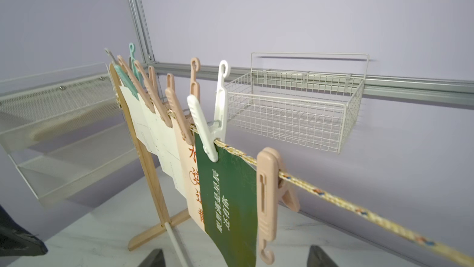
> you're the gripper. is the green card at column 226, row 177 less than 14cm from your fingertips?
yes
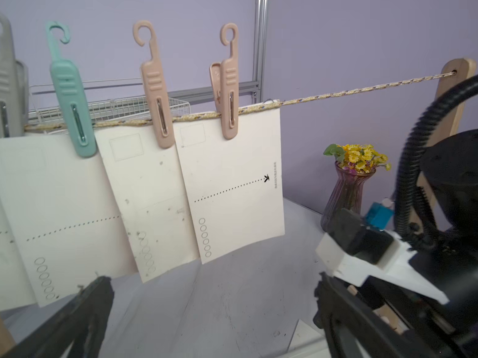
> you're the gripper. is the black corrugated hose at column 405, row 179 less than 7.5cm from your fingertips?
no
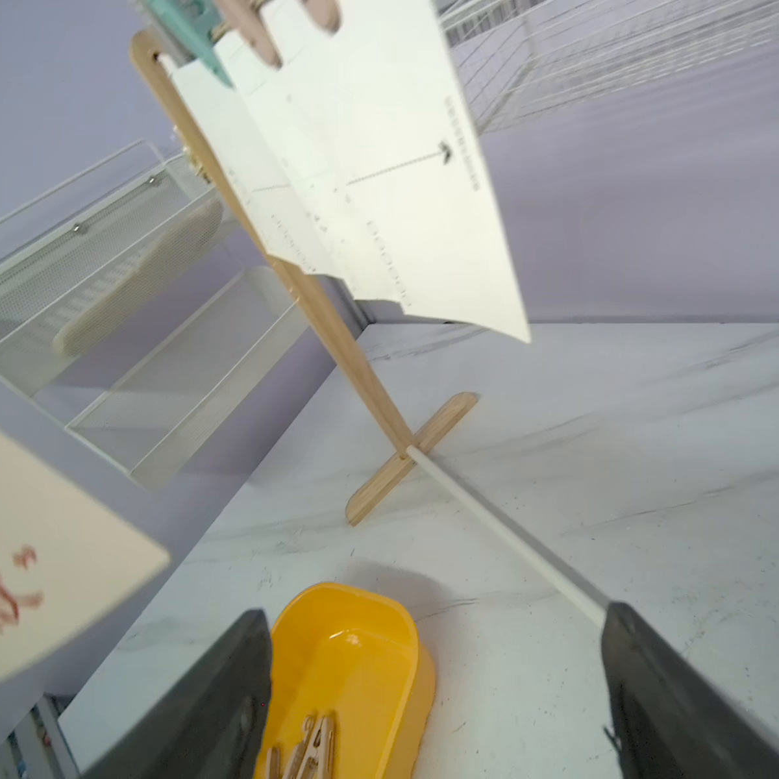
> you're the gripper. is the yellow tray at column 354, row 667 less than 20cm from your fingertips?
no
